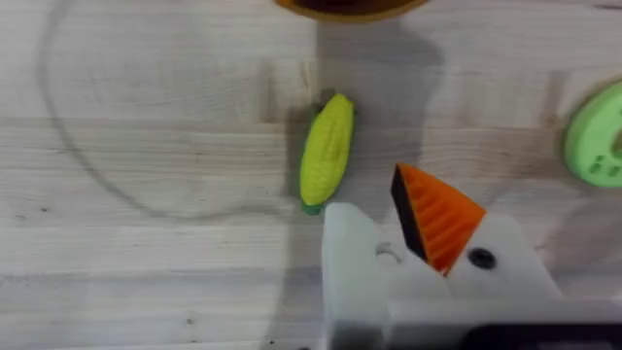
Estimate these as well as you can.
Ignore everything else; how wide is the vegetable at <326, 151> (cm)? about 3.3 centimeters
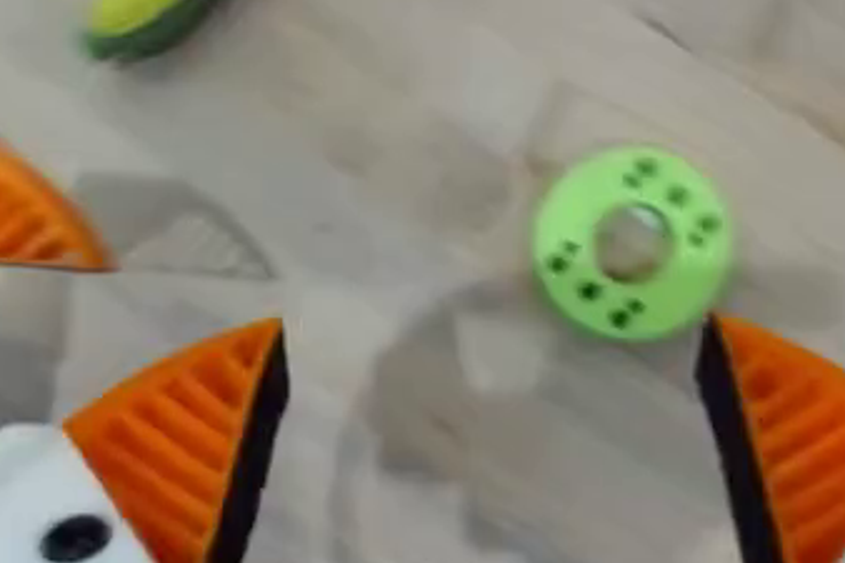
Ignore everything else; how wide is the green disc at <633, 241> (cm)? about 8.9 centimeters
